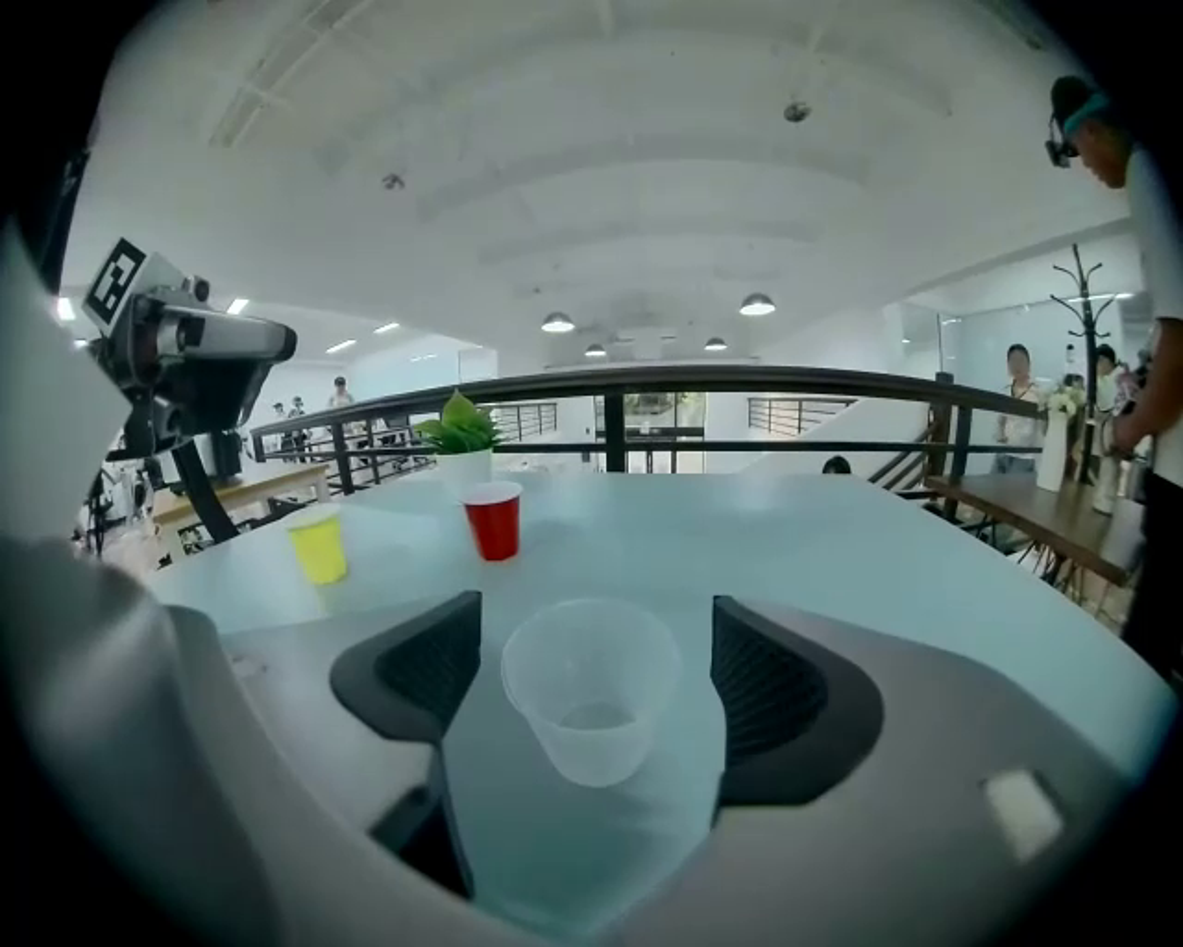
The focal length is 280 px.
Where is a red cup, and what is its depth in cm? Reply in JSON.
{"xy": [490, 504], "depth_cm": 29.8}
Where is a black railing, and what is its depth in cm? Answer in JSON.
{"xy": [503, 393], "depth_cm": 88.6}
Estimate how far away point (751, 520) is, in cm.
40.0
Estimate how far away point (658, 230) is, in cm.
340.9
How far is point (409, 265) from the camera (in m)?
2.962
